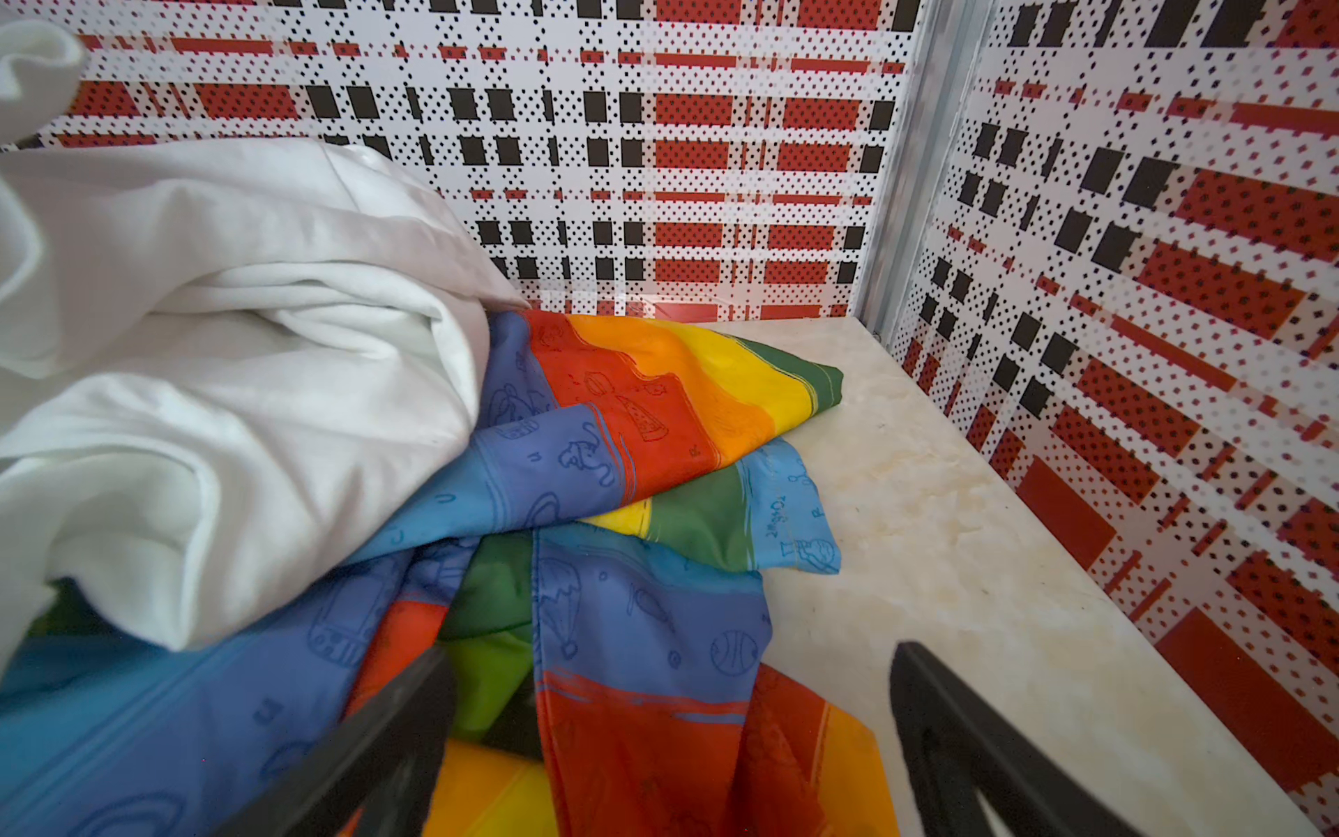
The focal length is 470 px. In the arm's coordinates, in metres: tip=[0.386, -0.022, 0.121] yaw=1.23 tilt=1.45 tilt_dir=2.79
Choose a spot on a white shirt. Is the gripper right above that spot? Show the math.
White shirt: at (217, 363)
Spot straight below the gripper: (665, 822)
Error right in the picture ≈ -0.128 m
Error up in the picture ≈ 0.067 m
Picture right, in the arm's axes = (cos(yaw), sin(yaw)) = (cos(1.23), sin(1.23)) = (0.334, 0.942)
Picture up, in the arm's axes = (-sin(yaw), cos(yaw)) = (-0.942, 0.334)
Move = error right × picture right + error up × picture up = -0.128 × (0.334, 0.942) + 0.067 × (-0.942, 0.334) = (-0.106, -0.098) m
Goal = tip + move = (0.386, -0.022) + (-0.106, -0.098) = (0.280, -0.120) m
Length of the move = √((-0.106)² + (-0.098)²) = 0.144 m
Lined up (within 0.02 m)? 0.144 ≥ 0.02, so no
